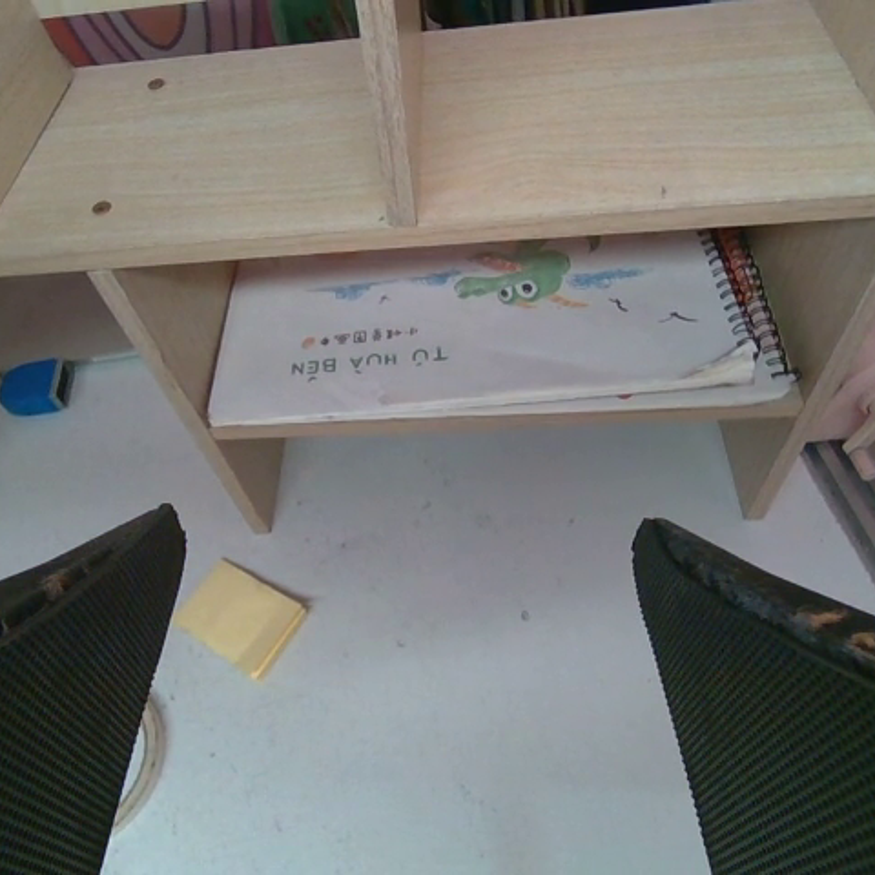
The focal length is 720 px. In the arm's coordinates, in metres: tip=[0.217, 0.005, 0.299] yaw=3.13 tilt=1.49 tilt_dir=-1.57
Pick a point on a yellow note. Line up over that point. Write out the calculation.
Yellow note: at (237, 615)
Spot straight below the gripper: (473, 792)
Gap right in the picture ≈ -0.145 m
Gap up in the picture ≈ 0.103 m
Picture right, in the arm's axes = (cos(yaw), sin(yaw)) = (cos(3.13), sin(3.13)) = (-1.000, 0.012)
Picture up, in the arm's axes = (-sin(yaw), cos(yaw)) = (-0.012, -1.000)
Move = gap right × picture right + gap up × picture up = -0.145 × (-1.000, 0.012) + 0.103 × (-0.012, -1.000) = (0.144, -0.105) m
Target = tip + move = (0.217, 0.005) + (0.144, -0.105) = (0.361, -0.100) m
Distance to move = √(0.144² + (-0.105)²) = 0.178 m
Lined up already (within 0.02 m)? 0.178 ≥ 0.02, so no
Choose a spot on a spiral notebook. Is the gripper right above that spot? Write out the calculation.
Spiral notebook: at (638, 319)
Spot straight below the gripper: (473, 792)
Gap right in the picture ≈ 0.101 m
Gap up in the picture ≈ 0.201 m
Picture right, in the arm's axes = (cos(yaw), sin(yaw)) = (cos(3.13), sin(3.13)) = (-1.000, 0.012)
Picture up, in the arm's axes = (-sin(yaw), cos(yaw)) = (-0.012, -1.000)
Move = gap right × picture right + gap up × picture up = 0.101 × (-1.000, 0.012) + 0.201 × (-0.012, -1.000) = (-0.103, -0.200) m
Target = tip + move = (0.217, 0.005) + (-0.103, -0.200) = (0.114, -0.195) m
Distance to move = √((-0.103)² + (-0.200)²) = 0.225 m
Lined up (within 0.02 m)? 0.225 ≥ 0.02, so no
